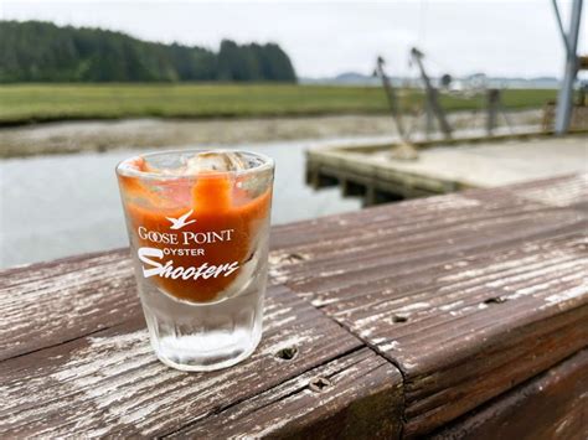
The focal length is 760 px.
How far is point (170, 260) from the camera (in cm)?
22.0
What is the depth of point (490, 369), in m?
0.255
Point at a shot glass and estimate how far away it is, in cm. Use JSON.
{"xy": [199, 252], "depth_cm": 21.9}
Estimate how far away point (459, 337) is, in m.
0.251
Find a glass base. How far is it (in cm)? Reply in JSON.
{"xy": [204, 329], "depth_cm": 22.7}
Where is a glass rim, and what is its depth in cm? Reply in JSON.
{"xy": [173, 176], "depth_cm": 21.6}
